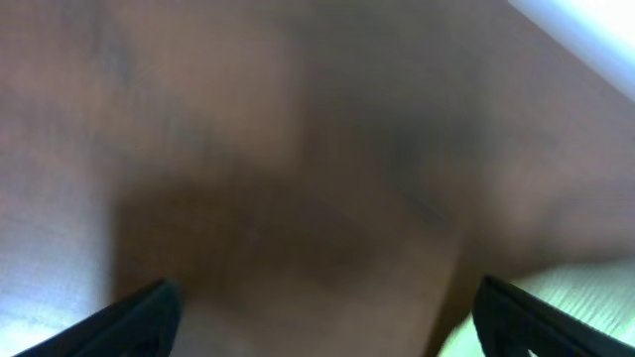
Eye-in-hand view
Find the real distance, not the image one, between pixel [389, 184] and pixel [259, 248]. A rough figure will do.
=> approximately 6 cm
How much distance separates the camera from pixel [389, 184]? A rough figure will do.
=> approximately 13 cm
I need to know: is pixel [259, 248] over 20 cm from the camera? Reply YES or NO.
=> NO
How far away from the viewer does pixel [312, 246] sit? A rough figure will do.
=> approximately 12 cm
